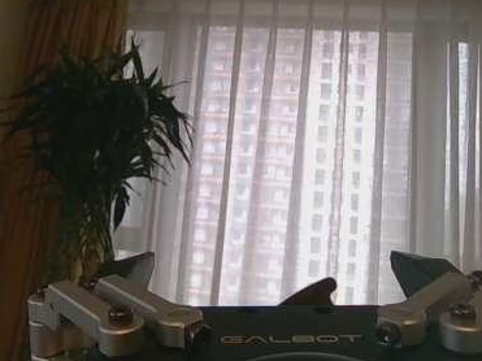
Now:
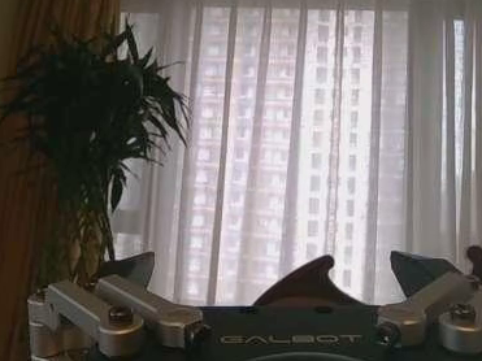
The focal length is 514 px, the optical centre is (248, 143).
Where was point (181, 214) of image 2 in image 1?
[183, 230]
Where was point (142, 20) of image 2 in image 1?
[148, 38]
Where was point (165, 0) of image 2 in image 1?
[171, 19]
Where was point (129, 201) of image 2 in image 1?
[131, 220]
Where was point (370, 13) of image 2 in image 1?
[375, 34]
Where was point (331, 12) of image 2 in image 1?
[336, 32]
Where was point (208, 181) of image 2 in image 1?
[211, 195]
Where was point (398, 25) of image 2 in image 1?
[402, 44]
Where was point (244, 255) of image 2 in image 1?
[247, 271]
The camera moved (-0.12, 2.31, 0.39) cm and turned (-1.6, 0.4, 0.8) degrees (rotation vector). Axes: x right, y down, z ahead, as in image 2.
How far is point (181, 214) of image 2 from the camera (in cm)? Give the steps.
In image 1: (183, 230)
Lens distortion: small
Without the rotation = (183, 230) rotated by (1.6, -0.4, -0.8) degrees = (181, 216)
Parallax in y = 216 - 214 = 2 px, too small to triangulate
Estimated depth ~ 262.2 cm
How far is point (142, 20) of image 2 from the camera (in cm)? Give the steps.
In image 1: (148, 38)
Lens distortion: small
Without the rotation = (148, 38) rotated by (1.6, -0.4, -0.8) degrees = (142, 24)
Parallax in y = 24 - 20 = 4 px, too small to triangulate
Estimated depth ~ 281.9 cm
